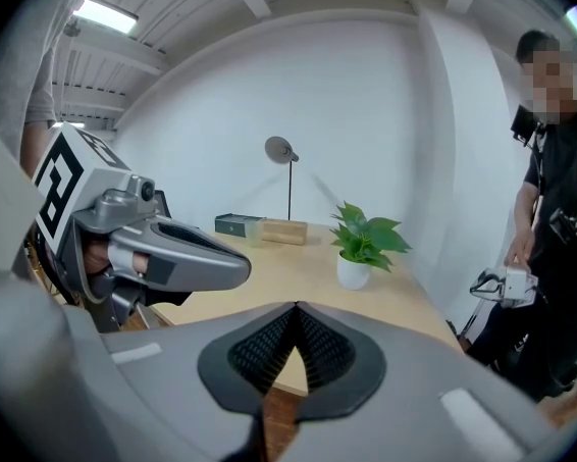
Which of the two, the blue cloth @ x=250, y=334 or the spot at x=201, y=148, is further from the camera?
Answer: There isn't a blue cloth in this view.
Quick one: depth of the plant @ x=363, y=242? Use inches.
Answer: 12.7 in
